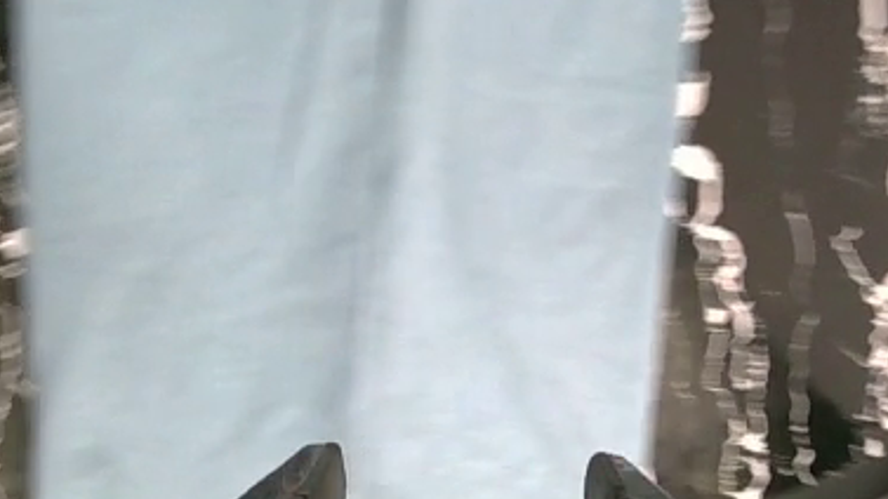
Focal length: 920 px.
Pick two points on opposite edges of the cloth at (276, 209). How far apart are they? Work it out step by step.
Real span ≈ 24.2 cm
Endpoints: (29, 209), (663, 209)
Span in pixels = 663 - 29 = 634 px
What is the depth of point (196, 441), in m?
0.322
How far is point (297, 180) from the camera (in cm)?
31.8
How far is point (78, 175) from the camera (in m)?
0.290
